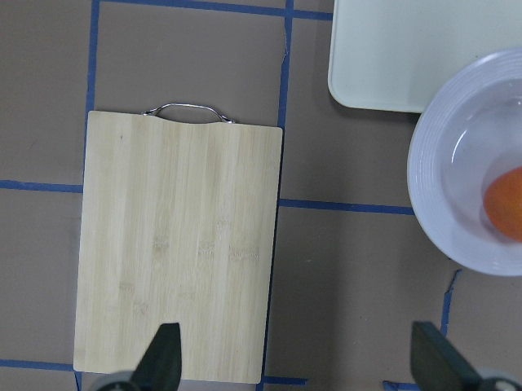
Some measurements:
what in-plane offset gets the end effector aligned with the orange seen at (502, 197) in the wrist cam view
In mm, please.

268 millimeters right and 27 millimeters up.

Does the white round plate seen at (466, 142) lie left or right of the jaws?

Right, judging by the image.

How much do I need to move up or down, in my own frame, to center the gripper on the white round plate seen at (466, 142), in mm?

Jog 92 millimeters up.

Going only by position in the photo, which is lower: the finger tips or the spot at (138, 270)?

The finger tips are lower in the photo.

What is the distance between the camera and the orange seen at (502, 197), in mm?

Looks like 441 millimeters.

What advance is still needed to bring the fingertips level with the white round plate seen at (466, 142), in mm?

About 302 millimeters, forward only.

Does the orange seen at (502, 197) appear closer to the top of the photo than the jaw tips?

Yes.

